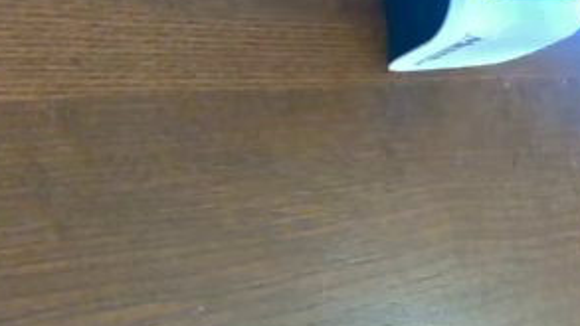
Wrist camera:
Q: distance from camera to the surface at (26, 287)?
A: 23.6 centimeters.
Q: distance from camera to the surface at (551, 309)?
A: 36.9 centimeters.
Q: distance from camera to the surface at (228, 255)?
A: 27.4 centimeters.
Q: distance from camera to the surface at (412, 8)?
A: 28.2 centimeters.
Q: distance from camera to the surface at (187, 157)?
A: 26.5 centimeters.
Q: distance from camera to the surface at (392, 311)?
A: 31.4 centimeters.
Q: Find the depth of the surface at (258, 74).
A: 28.0 centimeters.
